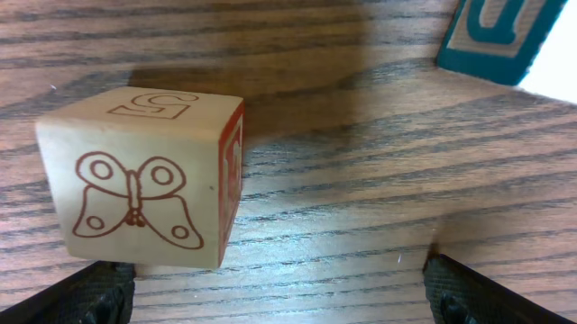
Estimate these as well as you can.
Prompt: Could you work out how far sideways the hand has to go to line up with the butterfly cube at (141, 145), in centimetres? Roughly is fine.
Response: left by 2cm

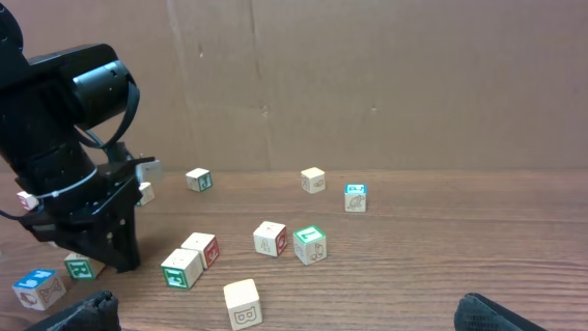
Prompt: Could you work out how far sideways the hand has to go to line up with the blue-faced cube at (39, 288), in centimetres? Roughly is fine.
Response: left by 27cm

